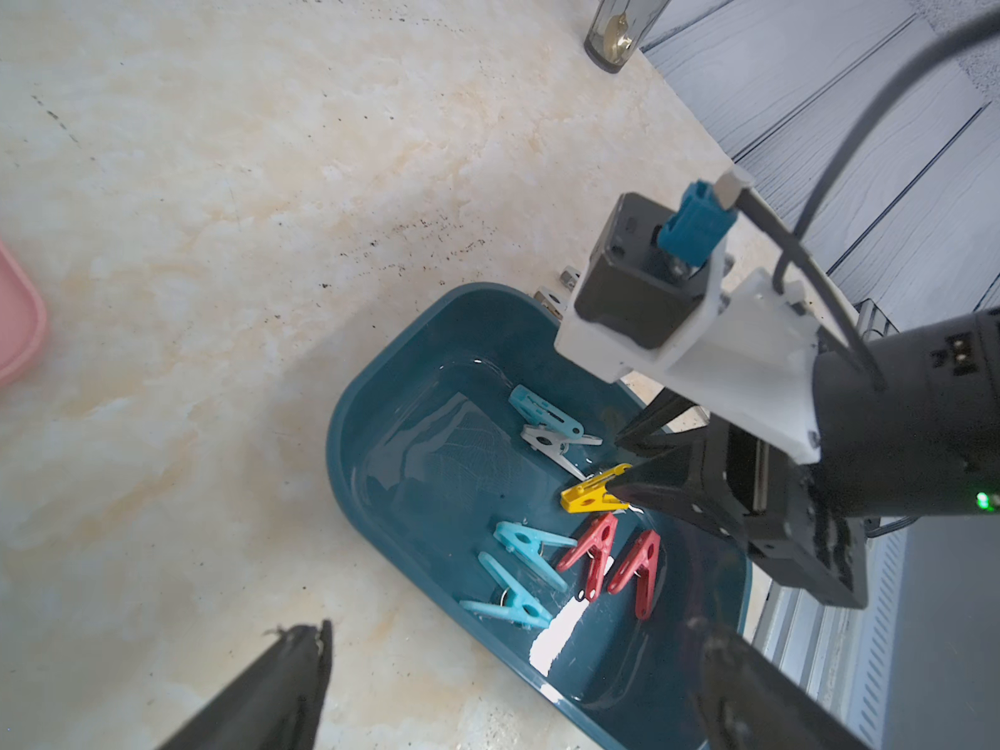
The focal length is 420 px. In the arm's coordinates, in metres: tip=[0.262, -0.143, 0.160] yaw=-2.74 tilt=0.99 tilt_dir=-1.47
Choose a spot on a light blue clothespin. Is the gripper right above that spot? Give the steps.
Light blue clothespin: at (522, 609)
Spot straight below the gripper: (378, 623)
Error right in the picture ≈ 0.078 m
Error up in the picture ≈ 0.006 m
Picture right, in the arm's axes = (cos(yaw), sin(yaw)) = (cos(-2.74), sin(-2.74)) = (-0.920, -0.391)
Picture up, in the arm's axes = (-sin(yaw), cos(yaw)) = (0.391, -0.920)
Move = error right · picture right + error up · picture up = 0.078 · (-0.920, -0.391) + 0.006 · (0.391, -0.920) = (-0.069, -0.036) m
Target = tip + move = (0.262, -0.143) + (-0.069, -0.036) = (0.193, -0.179) m
Distance to move = √((-0.069)² + (-0.036)²) = 0.078 m
Lined up (within 0.02 m)? 0.078 ≥ 0.02, so no
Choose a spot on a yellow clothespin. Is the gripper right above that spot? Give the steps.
Yellow clothespin: at (589, 497)
Spot straight below the gripper: (378, 623)
Error right in the picture ≈ 0.127 m
Error up in the picture ≈ 0.069 m
Picture right, in the arm's axes = (cos(yaw), sin(yaw)) = (cos(-2.74), sin(-2.74)) = (-0.920, -0.391)
Picture up, in the arm's axes = (-sin(yaw), cos(yaw)) = (0.391, -0.920)
Move = error right · picture right + error up · picture up = 0.127 · (-0.920, -0.391) + 0.069 · (0.391, -0.920) = (-0.090, -0.113) m
Target = tip + move = (0.262, -0.143) + (-0.090, -0.113) = (0.172, -0.256) m
Distance to move = √((-0.090)² + (-0.113)²) = 0.144 m
Lined up (within 0.02 m)? 0.144 ≥ 0.02, so no
